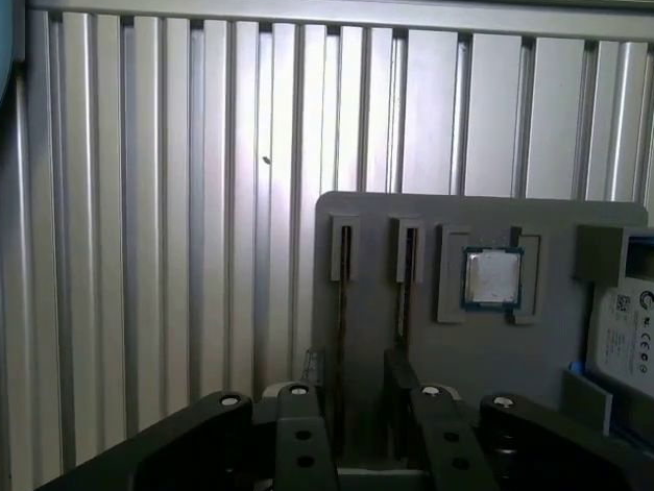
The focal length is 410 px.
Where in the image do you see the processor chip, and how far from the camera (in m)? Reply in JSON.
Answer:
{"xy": [492, 278], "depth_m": 0.240}

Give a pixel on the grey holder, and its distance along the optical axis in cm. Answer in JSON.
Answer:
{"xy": [482, 360], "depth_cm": 25.5}

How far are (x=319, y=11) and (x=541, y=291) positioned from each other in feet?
0.69

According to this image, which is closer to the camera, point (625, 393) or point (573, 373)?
point (625, 393)

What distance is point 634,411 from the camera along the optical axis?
21.7 cm

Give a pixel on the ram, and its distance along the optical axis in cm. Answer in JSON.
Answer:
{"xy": [342, 339], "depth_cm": 24.6}

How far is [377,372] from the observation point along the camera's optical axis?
25.2cm

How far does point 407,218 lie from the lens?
24.4cm

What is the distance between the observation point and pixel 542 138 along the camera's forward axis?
0.25 m

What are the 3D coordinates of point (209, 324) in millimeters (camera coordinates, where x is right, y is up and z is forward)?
(-73, -49, 255)

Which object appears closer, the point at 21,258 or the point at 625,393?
the point at 625,393

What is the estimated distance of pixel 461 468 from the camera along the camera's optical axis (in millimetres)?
81

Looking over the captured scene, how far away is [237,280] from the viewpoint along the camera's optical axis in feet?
0.83

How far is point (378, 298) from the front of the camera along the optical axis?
0.25 metres

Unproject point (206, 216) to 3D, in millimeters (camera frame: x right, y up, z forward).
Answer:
(-73, 18, 249)

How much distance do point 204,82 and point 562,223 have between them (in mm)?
231

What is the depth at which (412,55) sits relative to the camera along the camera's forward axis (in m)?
0.25

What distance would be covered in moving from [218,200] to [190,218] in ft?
0.07

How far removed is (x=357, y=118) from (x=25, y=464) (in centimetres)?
30.2
